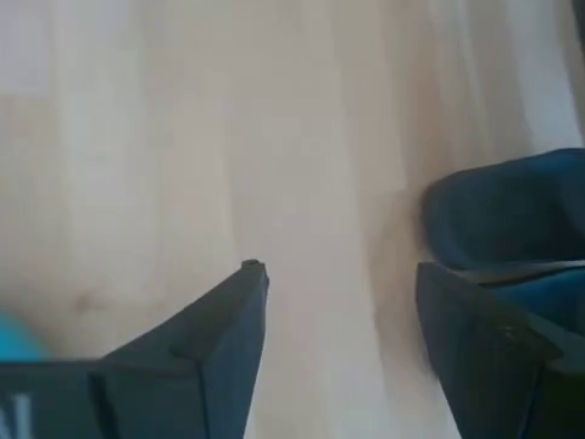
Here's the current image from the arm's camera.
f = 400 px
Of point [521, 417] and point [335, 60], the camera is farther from point [335, 60].
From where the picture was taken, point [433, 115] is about 0.33 meters away.
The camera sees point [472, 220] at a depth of 0.28 meters.
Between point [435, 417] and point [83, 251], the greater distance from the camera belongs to point [435, 417].
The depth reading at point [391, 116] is 0.32 meters.
